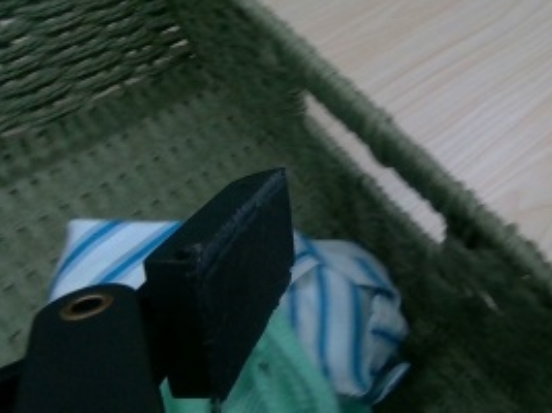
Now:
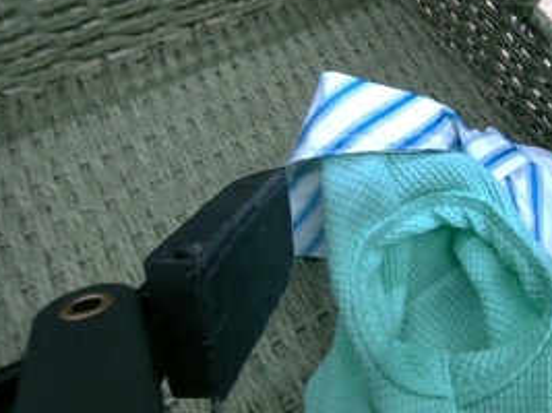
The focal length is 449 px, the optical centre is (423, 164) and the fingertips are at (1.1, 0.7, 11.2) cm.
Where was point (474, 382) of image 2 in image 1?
out of view
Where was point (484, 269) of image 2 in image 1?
[269, 389]
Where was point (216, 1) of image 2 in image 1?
[7, 113]
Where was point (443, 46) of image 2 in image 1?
[263, 134]
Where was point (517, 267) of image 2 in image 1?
[292, 390]
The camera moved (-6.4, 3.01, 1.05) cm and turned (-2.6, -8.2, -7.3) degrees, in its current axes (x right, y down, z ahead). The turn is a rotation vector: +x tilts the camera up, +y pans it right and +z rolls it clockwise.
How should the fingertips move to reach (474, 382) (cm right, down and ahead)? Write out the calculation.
Match in image 1: out of view, so can't triangulate
Depth ≈ 14.0 cm
Right of the camera = (x - centre x) · depth / focal length = (474 - 423) · 14.0 / 449 = 1.6 cm
Down from the camera = (y - centre y) · depth / focal length = (382 - 164) · 14.0 / 449 = 6.8 cm
From the fingertips = (right, down, depth) - fingertips = (1.6, 6.8, 14.0) - (1.1, 0.7, 11.2) = (0.5, 6.1, 2.8) cm
Between the fingers? no
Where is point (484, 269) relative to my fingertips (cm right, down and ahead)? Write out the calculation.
Match in image 1: (269, 389)
Lens distortion: small
Without the rotation = (269, 389) rotated by (2.6, 8.2, 7.3) degrees = (316, 340)
Parallax in x = 316 - 484 = -168 px
Pixels from centre = 316 - 423 = -107 px
Depth = (focal length · move right - pixels from centre · move ahead) / parallax = (449 · (-6.4) - (-107) · 1.05) / (-168) = (-2873.6 - (-112.35)) / (-168) = -2761.25 / (-168) = 16.4 cm
Right of the camera = (x - centre x) · depth / focal length = (484 - 423) · 16.4 / 449 = 2.2 cm
Down from the camera = (y - centre y) · depth / focal length = (269 - 164) · 16.4 / 449 = 3.8 cm
From the fingertips = (right, down, depth) - fingertips = (2.2, 3.8, 16.4) - (1.1, 0.7, 11.2) = (1.1, 3.1, 5.2) cm
Between the fingers? no
